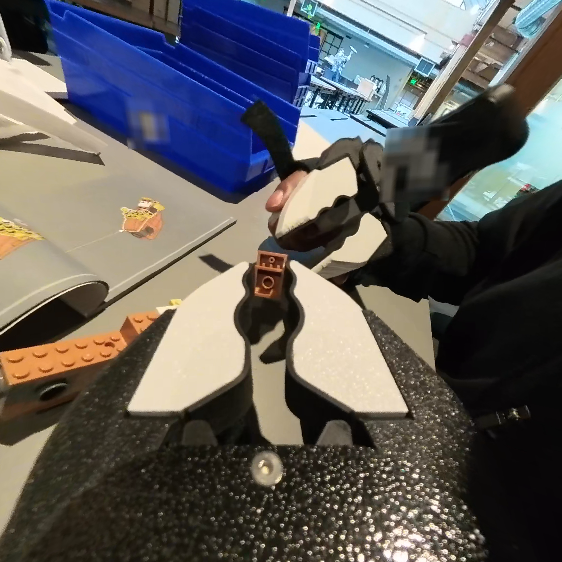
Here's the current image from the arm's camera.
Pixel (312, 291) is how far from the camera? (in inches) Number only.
4.1

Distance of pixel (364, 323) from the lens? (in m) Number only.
0.089

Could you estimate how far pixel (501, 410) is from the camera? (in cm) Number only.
22.1

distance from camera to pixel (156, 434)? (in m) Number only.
0.056

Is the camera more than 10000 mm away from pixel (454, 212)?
No

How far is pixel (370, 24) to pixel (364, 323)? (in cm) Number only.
684.9

